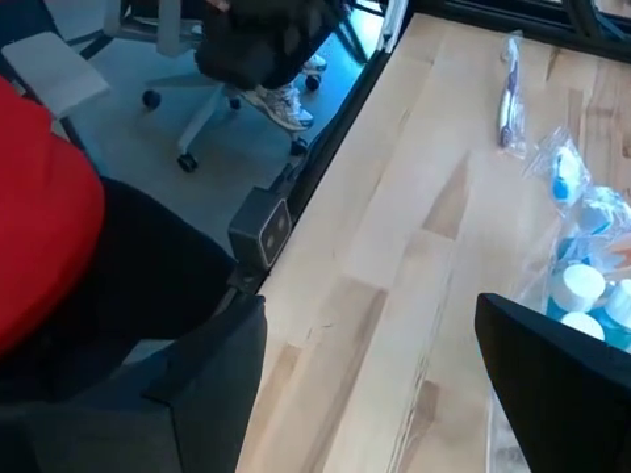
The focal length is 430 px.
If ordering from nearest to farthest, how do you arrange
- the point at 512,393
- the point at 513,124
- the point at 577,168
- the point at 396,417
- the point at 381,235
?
1. the point at 512,393
2. the point at 577,168
3. the point at 396,417
4. the point at 381,235
5. the point at 513,124

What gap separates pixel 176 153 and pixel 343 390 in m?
1.44

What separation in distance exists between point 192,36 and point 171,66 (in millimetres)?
685

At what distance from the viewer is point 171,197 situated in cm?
145.5

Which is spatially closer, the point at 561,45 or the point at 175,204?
the point at 561,45

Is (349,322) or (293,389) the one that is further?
(349,322)

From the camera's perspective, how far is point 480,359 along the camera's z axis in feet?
1.00

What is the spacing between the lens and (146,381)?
0.06 m

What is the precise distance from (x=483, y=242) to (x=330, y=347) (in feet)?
0.53

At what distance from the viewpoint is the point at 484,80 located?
1.601 ft

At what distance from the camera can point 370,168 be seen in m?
0.41

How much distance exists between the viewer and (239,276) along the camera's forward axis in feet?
1.12

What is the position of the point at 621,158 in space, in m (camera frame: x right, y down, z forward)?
(0.317, -0.081, 0.420)

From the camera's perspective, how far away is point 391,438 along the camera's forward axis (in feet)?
0.91

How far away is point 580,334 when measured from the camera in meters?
0.08

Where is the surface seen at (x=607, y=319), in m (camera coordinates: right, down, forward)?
(0.171, 0.049, 0.237)

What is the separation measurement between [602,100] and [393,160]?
0.27 m
